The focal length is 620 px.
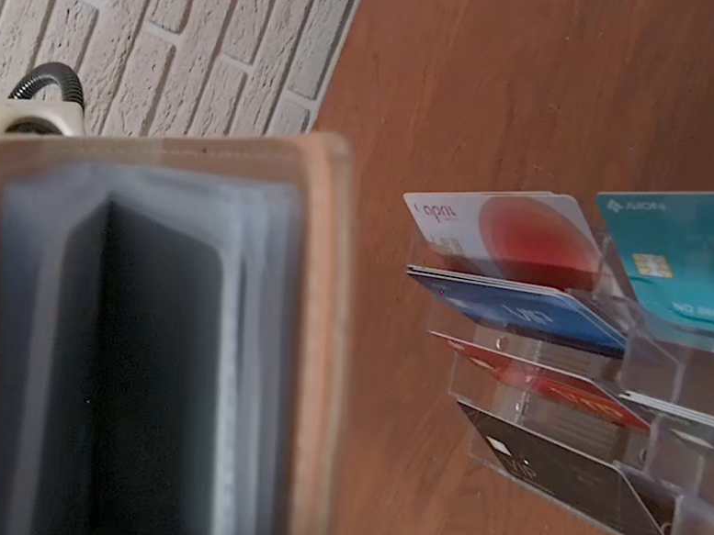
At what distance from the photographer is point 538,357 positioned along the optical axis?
1.055 feet

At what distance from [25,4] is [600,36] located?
51.9cm

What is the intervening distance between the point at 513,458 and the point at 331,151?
30.2 cm

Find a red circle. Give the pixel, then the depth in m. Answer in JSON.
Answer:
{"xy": [501, 233], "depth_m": 0.278}

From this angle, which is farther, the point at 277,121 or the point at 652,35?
the point at 277,121

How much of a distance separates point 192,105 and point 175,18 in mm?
93

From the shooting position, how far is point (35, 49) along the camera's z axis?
57.7 centimetres

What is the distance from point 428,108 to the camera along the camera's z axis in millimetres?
515

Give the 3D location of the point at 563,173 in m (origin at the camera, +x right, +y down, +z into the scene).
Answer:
(0.113, -0.053, 0.396)

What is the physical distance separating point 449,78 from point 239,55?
29.5 cm

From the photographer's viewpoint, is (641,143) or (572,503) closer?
(572,503)

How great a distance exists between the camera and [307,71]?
29.24 inches

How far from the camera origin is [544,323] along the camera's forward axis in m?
0.286

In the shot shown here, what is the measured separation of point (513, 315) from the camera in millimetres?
298

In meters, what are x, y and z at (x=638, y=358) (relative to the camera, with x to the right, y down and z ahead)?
(0.093, 0.028, 0.254)

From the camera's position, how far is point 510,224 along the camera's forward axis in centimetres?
27.0

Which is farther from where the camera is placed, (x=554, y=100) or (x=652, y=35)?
(x=554, y=100)

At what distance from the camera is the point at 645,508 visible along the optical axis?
28.3 cm
